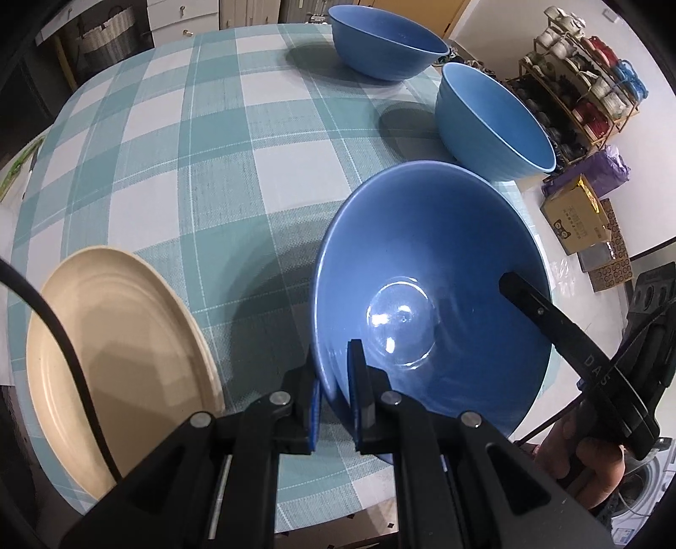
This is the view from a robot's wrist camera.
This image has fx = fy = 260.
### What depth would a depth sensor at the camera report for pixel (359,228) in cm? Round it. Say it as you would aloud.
thirteen centimetres

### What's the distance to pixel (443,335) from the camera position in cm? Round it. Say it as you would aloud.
eighteen centimetres

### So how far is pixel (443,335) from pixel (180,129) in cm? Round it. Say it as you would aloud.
thirty-two centimetres

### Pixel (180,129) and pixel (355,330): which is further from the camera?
pixel (180,129)

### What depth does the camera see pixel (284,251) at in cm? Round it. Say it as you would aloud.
nineteen centimetres

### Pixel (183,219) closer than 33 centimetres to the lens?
yes

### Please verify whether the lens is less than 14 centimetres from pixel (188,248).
no

